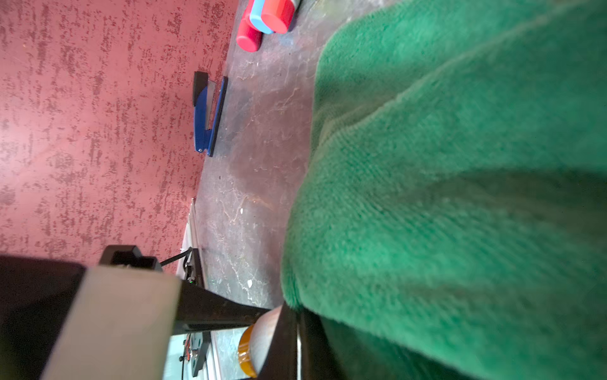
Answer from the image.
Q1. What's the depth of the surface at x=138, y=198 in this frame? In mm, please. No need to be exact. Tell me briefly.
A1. Close to 553 millimeters.

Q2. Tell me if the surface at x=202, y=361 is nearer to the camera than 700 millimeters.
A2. Yes.

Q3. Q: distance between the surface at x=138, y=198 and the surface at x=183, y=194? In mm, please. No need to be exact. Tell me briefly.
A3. Around 103 millimeters.

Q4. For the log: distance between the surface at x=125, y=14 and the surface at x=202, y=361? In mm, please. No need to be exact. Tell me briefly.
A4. Roughly 612 millimeters.

